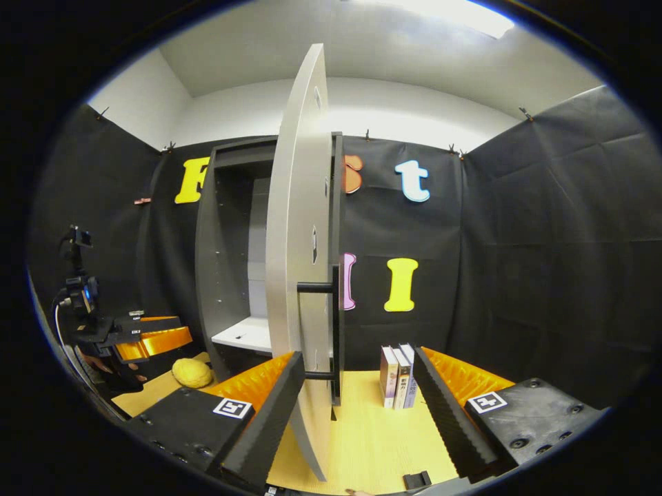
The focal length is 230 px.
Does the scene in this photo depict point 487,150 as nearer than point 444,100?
Yes

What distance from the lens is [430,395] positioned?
8.5 cm

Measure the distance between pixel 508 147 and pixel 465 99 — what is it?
1293 millimetres

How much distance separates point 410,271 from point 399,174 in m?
0.55

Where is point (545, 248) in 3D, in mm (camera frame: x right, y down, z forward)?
(689, -5, 465)

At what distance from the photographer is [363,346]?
95.7 centimetres

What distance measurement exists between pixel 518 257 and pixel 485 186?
0.42 meters

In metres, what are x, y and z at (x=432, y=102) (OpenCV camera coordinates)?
(0.710, -1.252, 1.196)

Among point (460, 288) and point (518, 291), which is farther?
point (460, 288)

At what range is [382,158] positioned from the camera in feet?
3.40

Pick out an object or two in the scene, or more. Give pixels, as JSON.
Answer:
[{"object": "open cabinet door", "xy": [298, 226]}]

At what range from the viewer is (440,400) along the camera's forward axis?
70 mm

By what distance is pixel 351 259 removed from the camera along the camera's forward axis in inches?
38.87

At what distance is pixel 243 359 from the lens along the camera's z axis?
71.4 cm

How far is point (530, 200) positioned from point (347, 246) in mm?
803

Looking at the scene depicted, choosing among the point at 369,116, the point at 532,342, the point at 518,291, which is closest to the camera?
the point at 532,342

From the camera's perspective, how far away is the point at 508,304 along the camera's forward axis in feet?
2.02

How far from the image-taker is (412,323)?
956 millimetres
